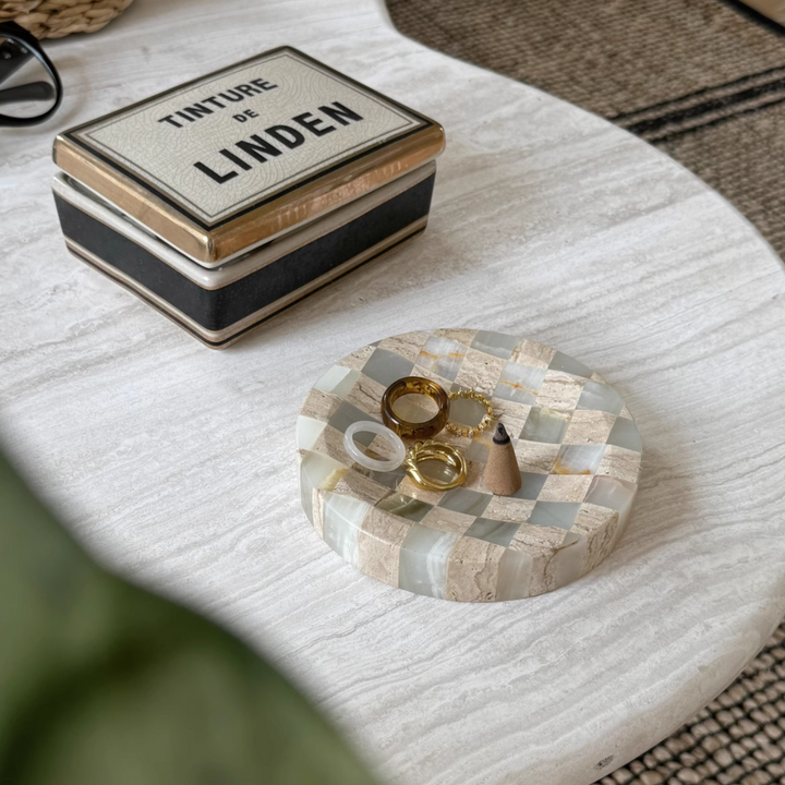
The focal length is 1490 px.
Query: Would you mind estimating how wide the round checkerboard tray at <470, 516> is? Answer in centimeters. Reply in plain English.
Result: The round checkerboard tray at <470, 516> is approximately 11.8 centimeters in width.
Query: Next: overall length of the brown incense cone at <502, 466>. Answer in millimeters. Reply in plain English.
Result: Tip to tip, the brown incense cone at <502, 466> measures about 25 millimeters.
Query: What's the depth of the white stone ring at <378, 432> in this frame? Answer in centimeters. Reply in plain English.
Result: The white stone ring at <378, 432> has a depth from the camera of 53.4 centimeters.
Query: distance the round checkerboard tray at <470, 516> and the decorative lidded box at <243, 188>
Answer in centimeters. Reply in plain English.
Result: Taking depth into account, the round checkerboard tray at <470, 516> and the decorative lidded box at <243, 188> are 15.3 centimeters apart.
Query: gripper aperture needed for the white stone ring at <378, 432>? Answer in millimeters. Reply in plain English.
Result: For the white stone ring at <378, 432>, the width is 23 millimeters.
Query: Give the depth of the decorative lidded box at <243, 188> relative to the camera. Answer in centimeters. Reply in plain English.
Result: The decorative lidded box at <243, 188> appears at a camera distance of 55.9 centimeters.
